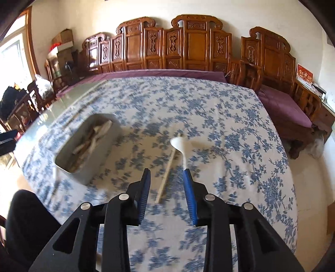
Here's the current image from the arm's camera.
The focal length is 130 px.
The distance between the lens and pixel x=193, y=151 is 306 mm.
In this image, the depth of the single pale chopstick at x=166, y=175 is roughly 267 mm.
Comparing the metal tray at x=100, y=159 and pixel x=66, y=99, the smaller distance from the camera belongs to the metal tray at x=100, y=159.
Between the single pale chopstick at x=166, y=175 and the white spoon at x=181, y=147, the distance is 69 mm.
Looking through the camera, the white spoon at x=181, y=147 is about 287 mm away.
